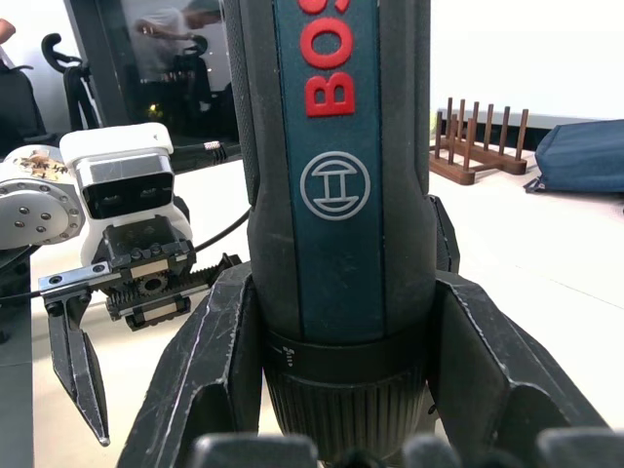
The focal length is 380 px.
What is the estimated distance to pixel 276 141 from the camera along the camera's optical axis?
0.210 feet

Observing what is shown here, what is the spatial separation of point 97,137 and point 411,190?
16.3 cm

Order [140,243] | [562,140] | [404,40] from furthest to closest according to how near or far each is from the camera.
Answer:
1. [562,140]
2. [140,243]
3. [404,40]

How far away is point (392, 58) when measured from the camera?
61mm

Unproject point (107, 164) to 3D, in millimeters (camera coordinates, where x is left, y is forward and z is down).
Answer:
(92, 171, -29)

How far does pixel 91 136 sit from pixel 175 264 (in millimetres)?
78

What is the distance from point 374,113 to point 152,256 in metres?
0.17

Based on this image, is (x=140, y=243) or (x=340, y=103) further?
(x=140, y=243)

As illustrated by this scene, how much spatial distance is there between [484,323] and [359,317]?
2.1cm

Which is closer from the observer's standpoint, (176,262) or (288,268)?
(288,268)

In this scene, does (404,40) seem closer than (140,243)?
Yes

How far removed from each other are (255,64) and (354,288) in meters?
0.04

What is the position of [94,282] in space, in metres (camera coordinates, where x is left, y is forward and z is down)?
(0.110, 0.192, 0.027)

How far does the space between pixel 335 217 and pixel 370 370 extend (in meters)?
0.03

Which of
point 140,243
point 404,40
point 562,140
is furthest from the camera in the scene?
point 562,140

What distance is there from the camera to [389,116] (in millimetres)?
62

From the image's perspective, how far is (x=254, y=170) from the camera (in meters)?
0.07

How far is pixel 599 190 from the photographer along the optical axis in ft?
1.56

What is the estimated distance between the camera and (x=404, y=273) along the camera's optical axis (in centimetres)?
6.8

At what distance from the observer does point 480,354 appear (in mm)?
62

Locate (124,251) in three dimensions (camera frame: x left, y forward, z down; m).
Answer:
(0.098, 0.198, 0.011)

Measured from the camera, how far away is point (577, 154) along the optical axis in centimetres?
48.1

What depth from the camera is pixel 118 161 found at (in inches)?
6.79
